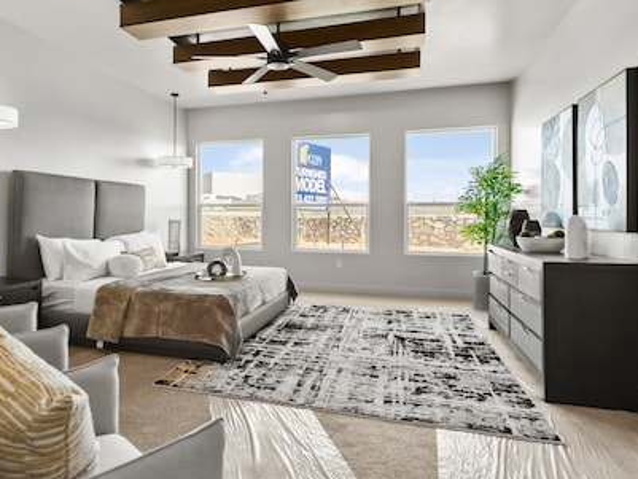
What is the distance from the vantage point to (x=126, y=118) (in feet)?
18.6

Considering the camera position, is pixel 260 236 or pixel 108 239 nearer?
pixel 108 239

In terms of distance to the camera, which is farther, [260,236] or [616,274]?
[260,236]

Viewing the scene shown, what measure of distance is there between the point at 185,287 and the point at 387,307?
271cm

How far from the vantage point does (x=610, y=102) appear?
3.21 meters

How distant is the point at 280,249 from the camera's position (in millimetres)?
7040

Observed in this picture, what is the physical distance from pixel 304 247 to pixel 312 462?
16.0 ft

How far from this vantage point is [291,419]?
2644 mm

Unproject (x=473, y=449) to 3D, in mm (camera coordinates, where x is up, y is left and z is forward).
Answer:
(-1018, -736, 2441)

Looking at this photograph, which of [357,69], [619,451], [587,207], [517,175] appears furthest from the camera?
[517,175]

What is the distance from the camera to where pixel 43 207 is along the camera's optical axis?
4.19 metres

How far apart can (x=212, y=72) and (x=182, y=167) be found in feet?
6.62

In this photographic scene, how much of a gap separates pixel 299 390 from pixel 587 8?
3543 mm

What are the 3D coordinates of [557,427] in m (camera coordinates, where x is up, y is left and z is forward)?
(-1.00, -1.26, 2.73)

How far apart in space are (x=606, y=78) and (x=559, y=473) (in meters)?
2.58

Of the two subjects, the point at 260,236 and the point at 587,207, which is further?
the point at 260,236

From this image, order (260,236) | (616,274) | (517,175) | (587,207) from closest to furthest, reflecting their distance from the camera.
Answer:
1. (616,274)
2. (587,207)
3. (517,175)
4. (260,236)

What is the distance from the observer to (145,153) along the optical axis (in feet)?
20.0

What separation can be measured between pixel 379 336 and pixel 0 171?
3716mm

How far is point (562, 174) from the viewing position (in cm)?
416

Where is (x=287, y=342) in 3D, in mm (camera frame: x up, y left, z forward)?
(-878, 292, 4039)

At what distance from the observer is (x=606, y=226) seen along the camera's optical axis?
3284 millimetres

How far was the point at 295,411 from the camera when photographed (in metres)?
2.75
